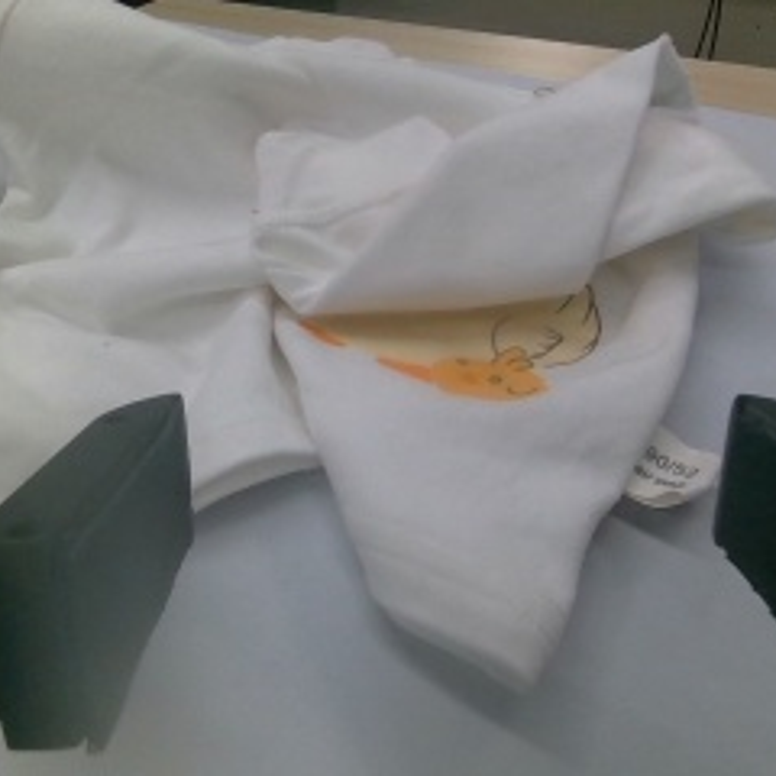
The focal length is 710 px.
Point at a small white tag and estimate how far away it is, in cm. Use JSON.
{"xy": [674, 470], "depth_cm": 17.1}
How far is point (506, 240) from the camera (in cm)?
19.7
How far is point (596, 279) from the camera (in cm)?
22.1
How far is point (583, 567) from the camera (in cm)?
16.1
